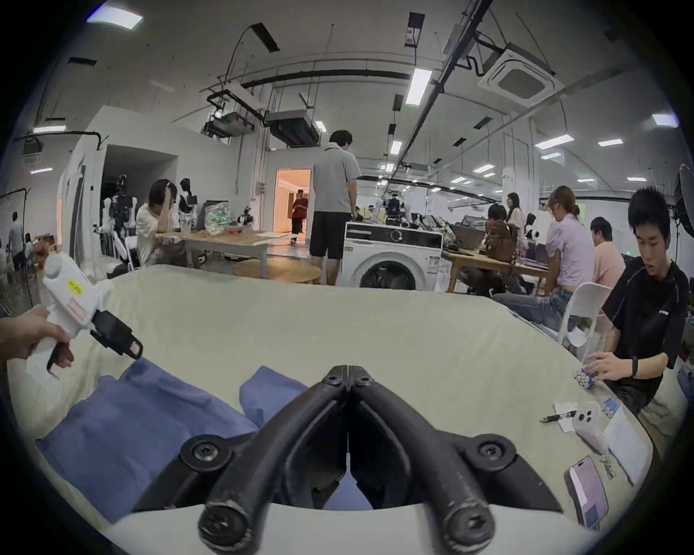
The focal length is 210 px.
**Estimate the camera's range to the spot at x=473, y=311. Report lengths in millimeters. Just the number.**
720

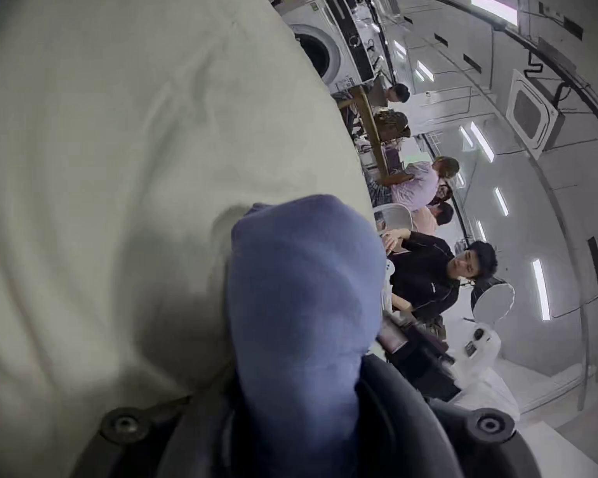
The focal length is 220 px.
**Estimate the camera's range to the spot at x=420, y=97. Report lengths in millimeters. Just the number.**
5209

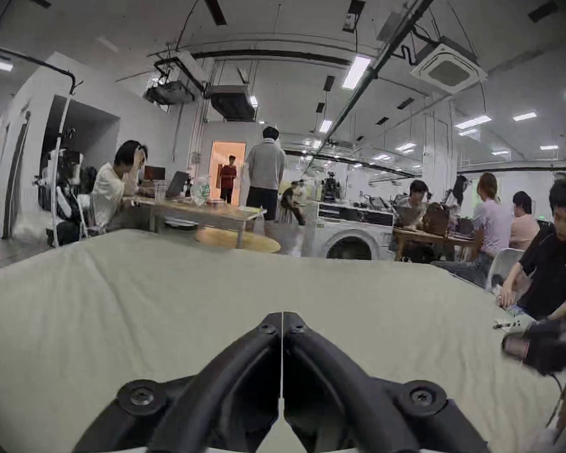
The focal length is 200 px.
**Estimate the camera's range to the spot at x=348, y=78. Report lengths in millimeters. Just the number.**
3252

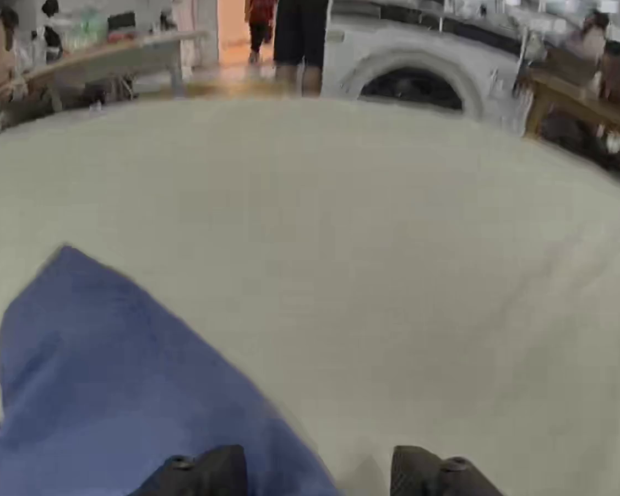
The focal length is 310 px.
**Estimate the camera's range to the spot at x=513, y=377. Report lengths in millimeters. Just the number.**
137

